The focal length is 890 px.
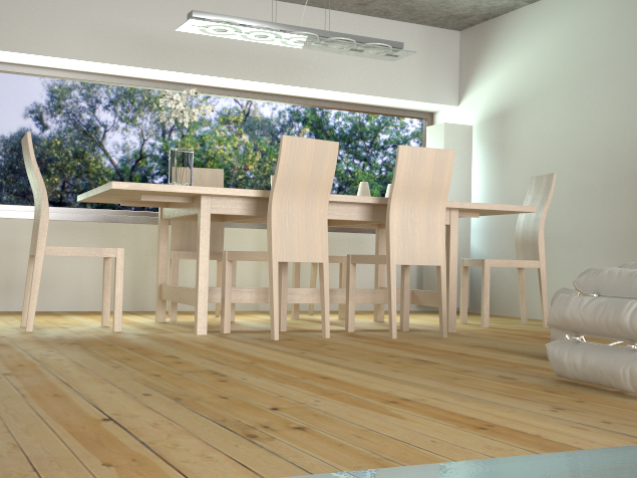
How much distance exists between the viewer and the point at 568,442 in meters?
1.99

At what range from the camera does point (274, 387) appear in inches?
109

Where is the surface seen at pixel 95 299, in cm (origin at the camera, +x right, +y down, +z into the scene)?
(-159, 43, 638)

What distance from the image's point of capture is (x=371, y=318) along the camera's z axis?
6.30m

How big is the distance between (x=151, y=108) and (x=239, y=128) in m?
0.74

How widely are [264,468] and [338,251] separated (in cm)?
558

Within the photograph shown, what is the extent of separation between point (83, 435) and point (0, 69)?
5.17 meters

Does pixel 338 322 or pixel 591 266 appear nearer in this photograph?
pixel 338 322

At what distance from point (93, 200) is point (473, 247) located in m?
3.48

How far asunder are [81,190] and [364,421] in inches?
198

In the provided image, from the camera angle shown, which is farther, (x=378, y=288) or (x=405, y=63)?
(x=405, y=63)

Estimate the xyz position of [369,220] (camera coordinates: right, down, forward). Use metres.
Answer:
(0.29, -0.10, 4.98)

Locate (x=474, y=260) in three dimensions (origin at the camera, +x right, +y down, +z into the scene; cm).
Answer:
(103, 14, 583)

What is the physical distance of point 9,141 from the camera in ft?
21.5

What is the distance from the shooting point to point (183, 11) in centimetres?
669

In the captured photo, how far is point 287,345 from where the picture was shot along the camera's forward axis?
4116mm

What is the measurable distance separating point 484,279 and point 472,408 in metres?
3.30

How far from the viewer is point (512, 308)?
701 cm

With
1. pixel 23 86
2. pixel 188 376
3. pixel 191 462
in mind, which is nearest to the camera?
pixel 191 462

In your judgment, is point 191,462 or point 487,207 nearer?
point 191,462

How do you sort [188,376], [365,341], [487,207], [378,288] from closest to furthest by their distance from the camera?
1. [188,376]
2. [365,341]
3. [487,207]
4. [378,288]

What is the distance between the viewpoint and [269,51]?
699 centimetres

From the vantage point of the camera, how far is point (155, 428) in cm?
204
